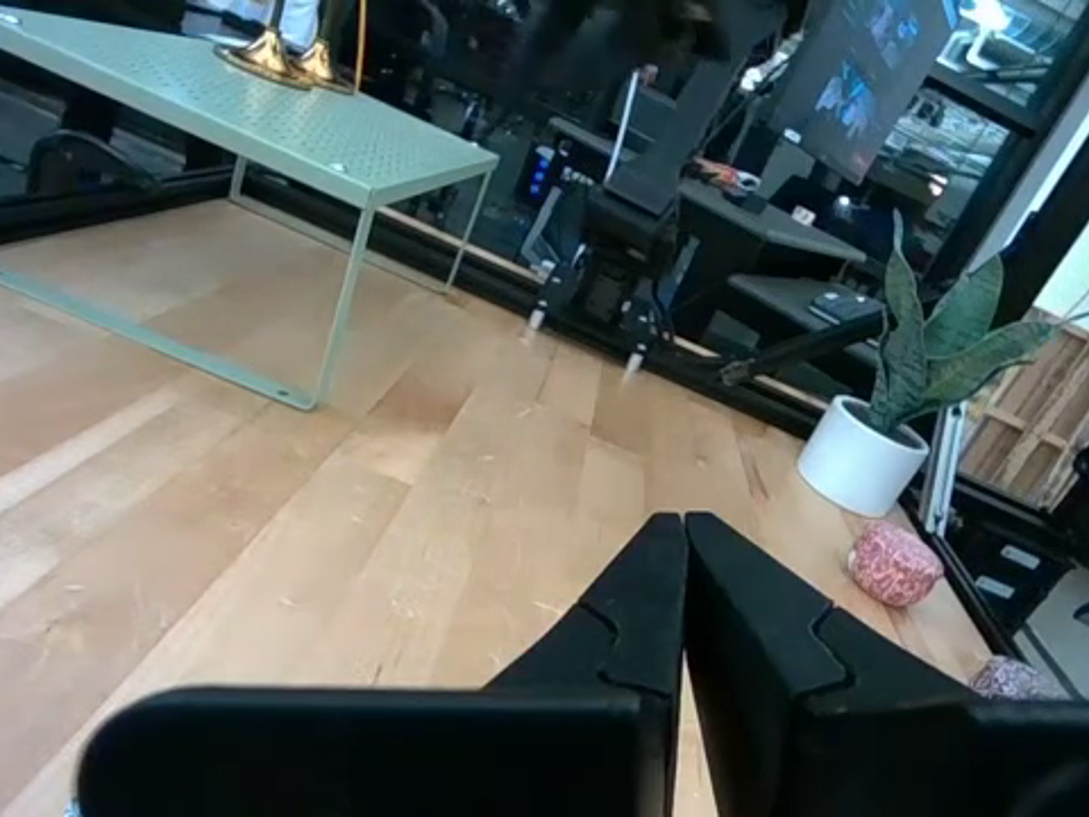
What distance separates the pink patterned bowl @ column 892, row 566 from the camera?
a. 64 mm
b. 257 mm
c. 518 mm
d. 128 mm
c.
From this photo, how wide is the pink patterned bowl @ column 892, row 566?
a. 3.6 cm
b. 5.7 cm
b.
